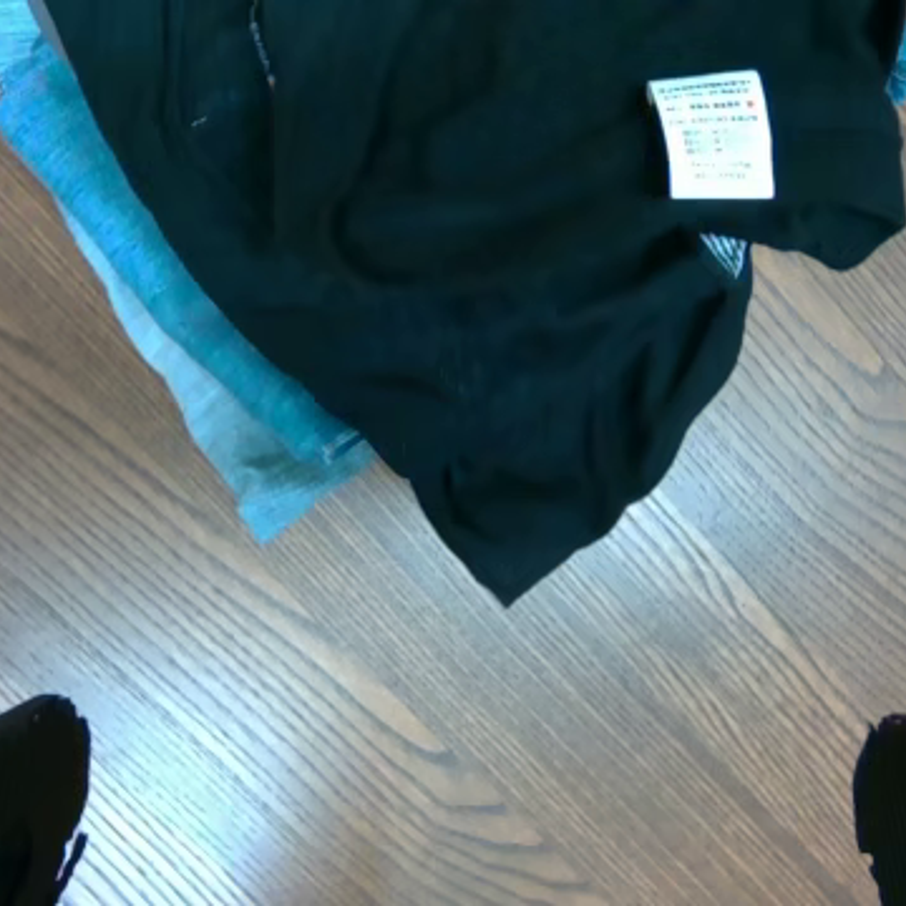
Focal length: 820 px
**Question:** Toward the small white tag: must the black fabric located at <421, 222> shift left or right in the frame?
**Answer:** Right.

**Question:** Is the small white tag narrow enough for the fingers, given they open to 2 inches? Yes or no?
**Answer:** Yes.

